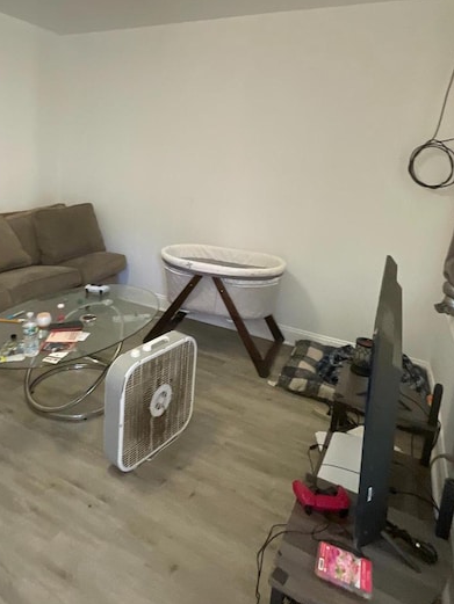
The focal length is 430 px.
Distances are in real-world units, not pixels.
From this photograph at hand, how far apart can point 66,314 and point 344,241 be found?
6.39ft

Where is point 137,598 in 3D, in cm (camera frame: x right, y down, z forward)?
(-30, 93, 152)

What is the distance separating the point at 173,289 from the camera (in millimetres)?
3016

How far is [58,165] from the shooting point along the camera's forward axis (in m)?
3.90

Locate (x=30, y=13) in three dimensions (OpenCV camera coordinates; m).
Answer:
(-1.60, -2.35, 2.98)

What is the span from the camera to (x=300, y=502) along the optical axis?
1331 mm

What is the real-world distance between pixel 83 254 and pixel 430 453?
294 cm

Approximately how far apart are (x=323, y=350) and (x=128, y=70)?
277cm

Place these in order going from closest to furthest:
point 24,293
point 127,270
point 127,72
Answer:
point 24,293 → point 127,72 → point 127,270

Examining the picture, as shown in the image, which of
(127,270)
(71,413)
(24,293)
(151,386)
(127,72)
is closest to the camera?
(151,386)

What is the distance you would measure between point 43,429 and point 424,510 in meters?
1.67

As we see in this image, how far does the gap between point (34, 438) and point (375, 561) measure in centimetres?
158

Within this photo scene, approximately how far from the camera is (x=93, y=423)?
2.27 meters

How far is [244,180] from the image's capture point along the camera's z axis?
3240 millimetres

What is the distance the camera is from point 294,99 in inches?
115

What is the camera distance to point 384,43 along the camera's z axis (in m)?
2.63

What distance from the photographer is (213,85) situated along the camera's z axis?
3103 mm

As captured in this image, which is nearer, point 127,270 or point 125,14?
point 125,14

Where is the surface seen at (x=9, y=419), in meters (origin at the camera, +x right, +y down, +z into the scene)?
(-1.13, 0.59, 2.21)

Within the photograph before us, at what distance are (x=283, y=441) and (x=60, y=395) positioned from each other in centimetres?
124

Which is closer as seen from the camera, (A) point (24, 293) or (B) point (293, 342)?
(A) point (24, 293)

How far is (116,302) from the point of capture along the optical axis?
2.65 meters

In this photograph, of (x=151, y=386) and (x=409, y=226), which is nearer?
(x=151, y=386)
